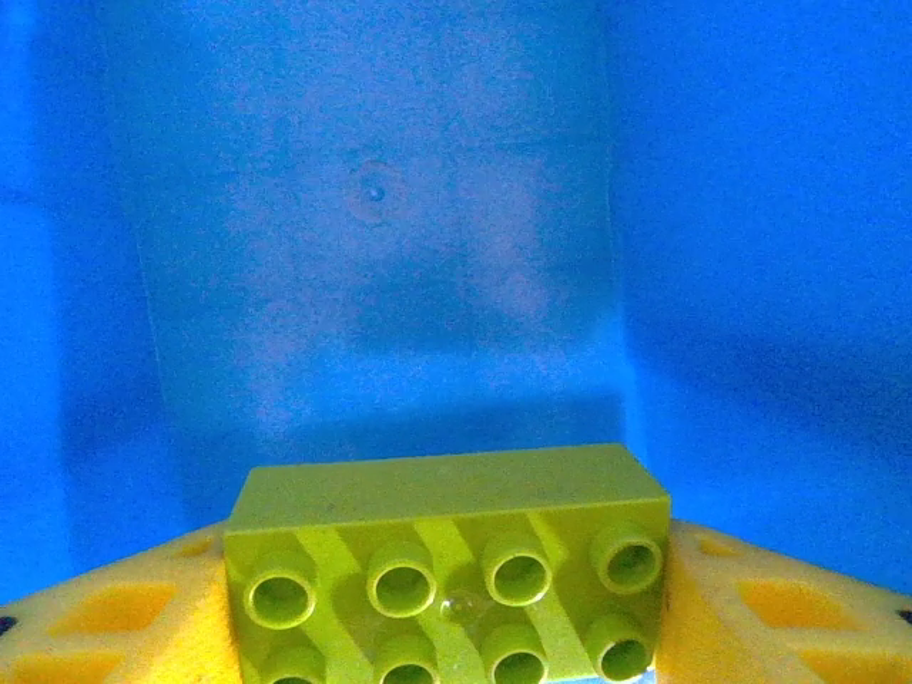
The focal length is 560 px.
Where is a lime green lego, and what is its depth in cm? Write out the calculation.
Position in the image: (505, 566)
Edge pixels: (228, 575), (663, 561)
Span in pixels = sqrt((663 - 228)**2 + (575 - 561)**2) = 435 px
Real span ~ 6.0 cm
Depth = focal length * real span / span in pixels = 560 * 6.0 / 435 = 7.7 cm
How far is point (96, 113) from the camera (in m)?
0.134
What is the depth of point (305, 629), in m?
0.078
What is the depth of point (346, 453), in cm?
14.8
